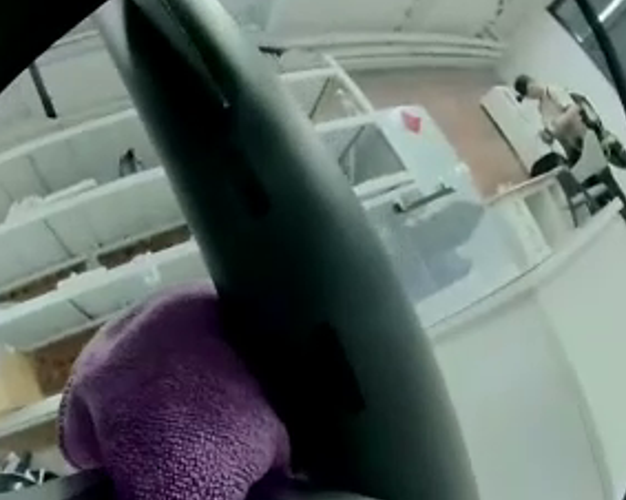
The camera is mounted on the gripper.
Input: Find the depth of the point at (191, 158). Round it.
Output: 10 centimetres
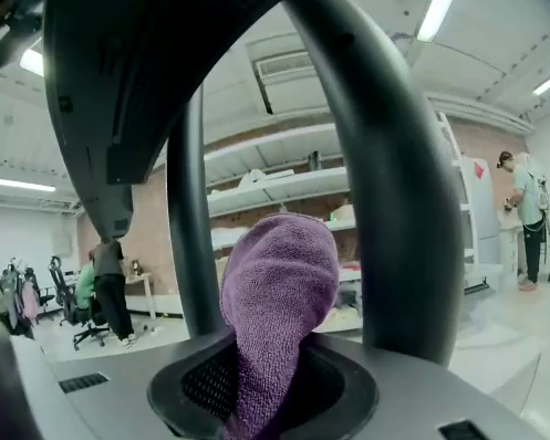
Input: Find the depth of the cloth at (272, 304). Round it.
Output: 8 centimetres
